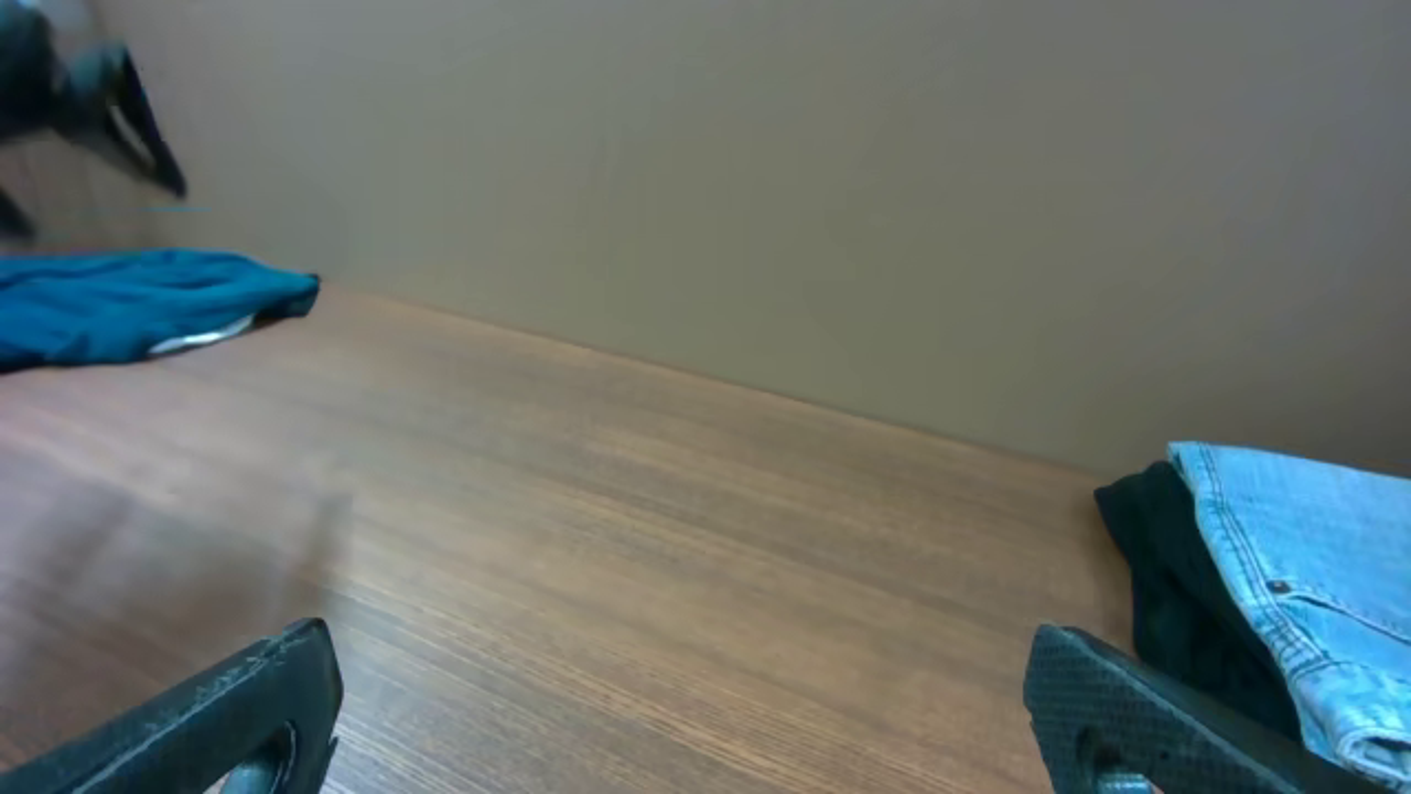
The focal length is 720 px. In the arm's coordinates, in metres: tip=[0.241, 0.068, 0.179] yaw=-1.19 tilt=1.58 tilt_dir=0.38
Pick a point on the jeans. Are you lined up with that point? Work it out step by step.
Jeans: pixel (1306, 578)
Going straight down, the gripper lands: below the image
Gap right in the image ≈ 0.311 m
Gap up in the image ≈ 0.211 m
Image right, in the arm's axes = (cos(yaw), sin(yaw)) = (cos(-1.19), sin(-1.19)) = (0.372, -0.928)
Image up, in the arm's axes = (-sin(yaw), cos(yaw)) = (0.928, 0.372)
Move = gap right × image right + gap up × image up = 0.311 × (0.372, -0.928) + 0.211 × (0.928, 0.372) = (0.311, -0.210) m
Target = tip + move = (0.241, 0.068) + (0.311, -0.210) = (0.552, -0.142) m
Distance to move = √(0.311² + (-0.210)²) = 0.375 m
Lined up (within 0.02 m)? 0.375 ≥ 0.02, so no
